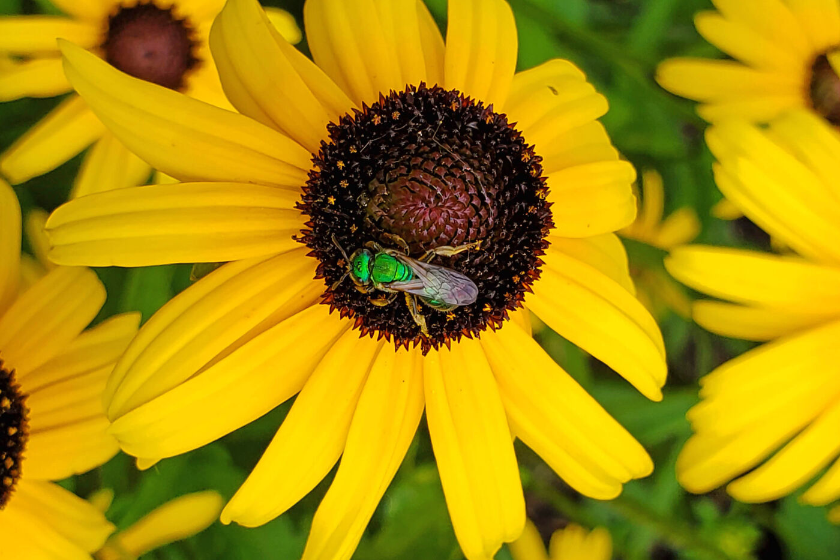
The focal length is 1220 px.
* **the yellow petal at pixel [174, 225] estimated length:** 2.0 centimetres.
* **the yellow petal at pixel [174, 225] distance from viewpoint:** 9.3 centimetres.
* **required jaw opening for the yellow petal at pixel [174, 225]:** 0.6 centimetres.
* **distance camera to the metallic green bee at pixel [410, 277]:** 9.7 centimetres.
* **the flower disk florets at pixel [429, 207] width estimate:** 2.0 centimetres.
